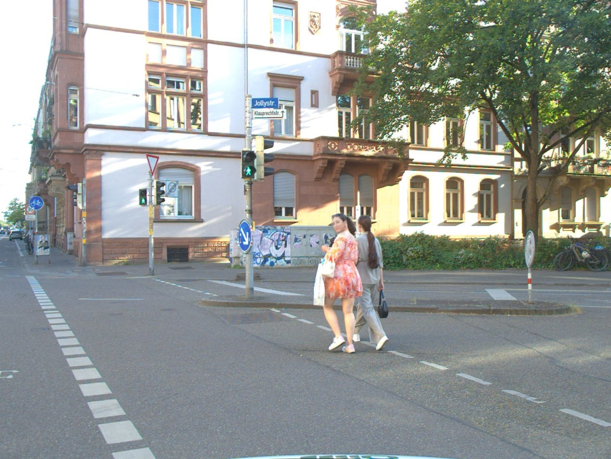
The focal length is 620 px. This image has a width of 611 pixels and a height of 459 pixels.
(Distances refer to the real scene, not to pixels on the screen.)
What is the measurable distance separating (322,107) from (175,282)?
47.2ft

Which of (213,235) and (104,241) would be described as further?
(213,235)

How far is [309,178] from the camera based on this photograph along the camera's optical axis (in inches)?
1197

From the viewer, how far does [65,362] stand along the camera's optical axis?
7.11 meters

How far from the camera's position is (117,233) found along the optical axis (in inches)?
1051

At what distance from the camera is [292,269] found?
24151 millimetres

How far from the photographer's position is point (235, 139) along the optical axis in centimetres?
2893

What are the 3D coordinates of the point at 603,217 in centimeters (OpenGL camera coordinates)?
(1924, 72, -3946)

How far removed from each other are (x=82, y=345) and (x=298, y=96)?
922 inches

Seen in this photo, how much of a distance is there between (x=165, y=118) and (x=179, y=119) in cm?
590

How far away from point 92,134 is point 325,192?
11.2m

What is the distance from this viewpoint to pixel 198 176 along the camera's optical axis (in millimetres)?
28197

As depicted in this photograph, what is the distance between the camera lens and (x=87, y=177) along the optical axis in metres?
26.1

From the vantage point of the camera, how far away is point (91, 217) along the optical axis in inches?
1029

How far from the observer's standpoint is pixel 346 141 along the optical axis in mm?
30174

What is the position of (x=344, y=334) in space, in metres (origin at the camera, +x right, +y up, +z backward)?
(0.49, -1.26, -7.79)

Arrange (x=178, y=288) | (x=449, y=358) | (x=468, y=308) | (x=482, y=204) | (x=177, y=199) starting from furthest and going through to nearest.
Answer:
1. (x=482, y=204)
2. (x=177, y=199)
3. (x=178, y=288)
4. (x=468, y=308)
5. (x=449, y=358)

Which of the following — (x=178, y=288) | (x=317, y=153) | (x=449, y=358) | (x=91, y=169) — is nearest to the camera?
(x=449, y=358)

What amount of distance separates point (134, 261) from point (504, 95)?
16.5 m

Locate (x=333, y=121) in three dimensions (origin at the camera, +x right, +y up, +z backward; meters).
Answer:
(1.43, 5.18, -31.00)

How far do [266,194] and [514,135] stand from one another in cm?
1327

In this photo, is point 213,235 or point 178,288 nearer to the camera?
point 178,288

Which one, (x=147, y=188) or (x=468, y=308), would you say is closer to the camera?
(x=468, y=308)
